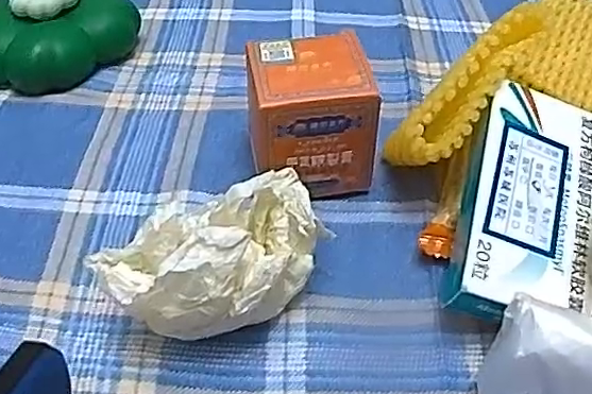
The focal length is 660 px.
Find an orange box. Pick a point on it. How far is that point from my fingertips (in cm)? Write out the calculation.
Where the fingertips would meet: pixel (347, 330), depth ≈ 13.1 cm
Orange box: pixel (311, 88), depth ≈ 23.1 cm
Forward = object depth - fingertip depth = 23.1 - 13.1 = 10.0 cm
Right of the fingertips ≈ -1.3 cm
Down from the fingertips ≈ -6.0 cm
Distance = √(forward² + right² + down²) = √(10.0² + (-1.3)² + (-6.0)²) = 11.7 cm
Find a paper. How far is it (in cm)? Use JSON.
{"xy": [223, 266], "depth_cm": 17.9}
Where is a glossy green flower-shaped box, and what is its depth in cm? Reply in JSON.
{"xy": [28, 54], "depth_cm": 28.5}
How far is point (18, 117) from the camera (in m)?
0.284
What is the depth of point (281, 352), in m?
0.207
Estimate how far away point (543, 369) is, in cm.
17.9
